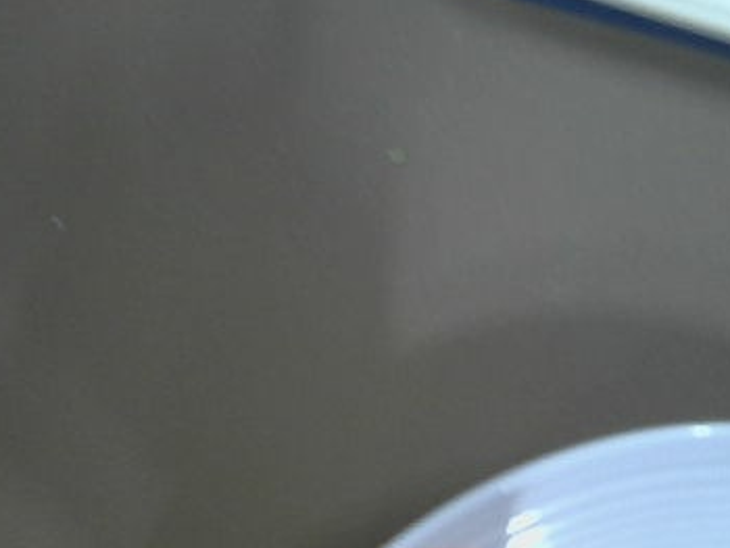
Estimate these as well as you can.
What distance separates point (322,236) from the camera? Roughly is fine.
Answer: 9 inches.
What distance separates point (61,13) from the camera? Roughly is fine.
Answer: 8 inches.
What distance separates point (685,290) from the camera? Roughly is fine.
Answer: 9 inches.
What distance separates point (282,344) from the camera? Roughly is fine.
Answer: 9 inches.
